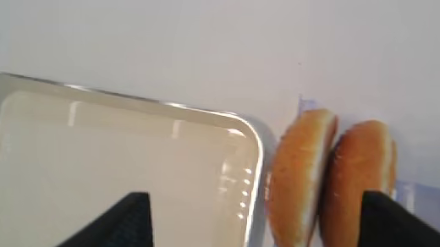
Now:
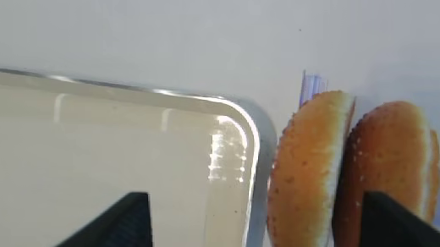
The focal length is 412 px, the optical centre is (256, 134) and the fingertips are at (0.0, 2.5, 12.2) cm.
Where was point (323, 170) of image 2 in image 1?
[308, 162]
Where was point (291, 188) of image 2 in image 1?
[284, 175]
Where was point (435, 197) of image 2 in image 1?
[392, 189]
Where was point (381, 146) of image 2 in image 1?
[354, 151]
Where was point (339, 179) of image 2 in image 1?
[323, 175]
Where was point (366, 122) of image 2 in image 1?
[345, 134]
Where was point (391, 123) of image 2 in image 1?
[362, 135]
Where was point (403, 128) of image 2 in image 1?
[370, 138]
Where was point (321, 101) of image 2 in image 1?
[309, 115]
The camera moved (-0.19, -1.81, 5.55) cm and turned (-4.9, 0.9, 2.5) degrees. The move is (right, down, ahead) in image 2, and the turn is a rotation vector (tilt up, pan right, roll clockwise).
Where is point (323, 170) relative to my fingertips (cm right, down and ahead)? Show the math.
Match in image 1: (308, 162)
Lens distortion: small
Corrected for the turn = (308, 162) rotated by (4.9, -0.9, -2.5) degrees = (302, 125)
Shift in y = 125 - 170 = -45 px
Pixels from centre = 125 - 134 = -9 px
Depth = (focal length * move down - pixels from centre * move ahead) / shift = (412 * (-1.81) - (-9) * 5.55) / (-45) = (-745.72 - (-49.95)) / (-45) = -695.77 / (-45) = 15.5 cm
Right of the camera = (x - centre x) * depth / focal length = (323 - 256) * 15.5 / 412 = 2.5 cm
Down from the camera = (y - centre y) * depth / focal length = (170 - 134) * 15.5 / 412 = 1.4 cm
Offset = (right, down, depth) - fingertips = (2.5, 1.4, 15.5) - (0.0, 2.5, 12.2) = (2.5, -1.1, 3.3) cm
Would the fingertips close on that exact spot? no
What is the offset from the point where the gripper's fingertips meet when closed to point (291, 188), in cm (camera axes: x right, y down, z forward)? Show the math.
Match in image 1: (284, 175)
Lens distortion: small
Corrected for the turn = (284, 175) rotated by (4.9, -0.9, -2.5) degrees = (278, 139)
Shift in y = 139 - 188 = -49 px
Pixels from centre = 139 - 134 = 5 px
Depth = (focal length * move down - pixels from centre * move ahead) / shift = (412 * (-1.81) - 5 * 5.55) / (-49) = (-745.72 - 27.75) / (-49) = -773.47 / (-49) = 15.8 cm
Right of the camera = (x - centre x) * depth / focal length = (291 - 256) * 15.8 / 412 = 1.3 cm
Down from the camera = (y - centre y) * depth / focal length = (188 - 134) * 15.8 / 412 = 2.1 cm
Offset = (right, down, depth) - fingertips = (1.3, 2.1, 15.8) - (0.0, 2.5, 12.2) = (1.3, -0.4, 3.6) cm
Would the fingertips close on that exact spot? no
